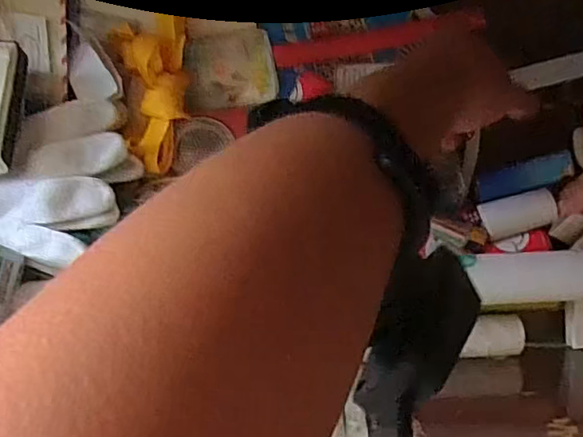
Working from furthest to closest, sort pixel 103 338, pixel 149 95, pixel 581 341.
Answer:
pixel 581 341, pixel 149 95, pixel 103 338

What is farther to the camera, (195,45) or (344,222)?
(195,45)

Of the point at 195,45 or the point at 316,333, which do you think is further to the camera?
the point at 195,45

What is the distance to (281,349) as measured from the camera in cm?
13.6

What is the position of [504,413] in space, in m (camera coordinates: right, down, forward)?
(0.192, 0.176, 0.512)

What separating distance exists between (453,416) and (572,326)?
0.131 meters

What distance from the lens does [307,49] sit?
0.457 meters

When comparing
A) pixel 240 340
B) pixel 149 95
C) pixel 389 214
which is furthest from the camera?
pixel 149 95

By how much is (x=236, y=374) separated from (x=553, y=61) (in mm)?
439

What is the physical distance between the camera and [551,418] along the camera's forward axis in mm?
511

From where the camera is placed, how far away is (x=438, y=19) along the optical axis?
449 millimetres

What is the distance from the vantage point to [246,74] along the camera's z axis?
0.452m

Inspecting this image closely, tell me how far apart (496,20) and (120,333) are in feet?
1.434

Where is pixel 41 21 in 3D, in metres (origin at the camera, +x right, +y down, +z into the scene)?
(-0.188, -0.148, 0.428)

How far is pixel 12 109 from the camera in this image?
1.257ft

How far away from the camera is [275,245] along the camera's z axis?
0.454ft

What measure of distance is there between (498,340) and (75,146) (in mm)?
353

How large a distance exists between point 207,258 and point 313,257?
0.043 metres

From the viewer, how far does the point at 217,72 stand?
1.480 feet

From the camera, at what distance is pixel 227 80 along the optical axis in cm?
45.1

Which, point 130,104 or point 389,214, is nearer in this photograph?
point 389,214

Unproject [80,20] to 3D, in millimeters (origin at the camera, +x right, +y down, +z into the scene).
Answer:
(-161, -152, 435)
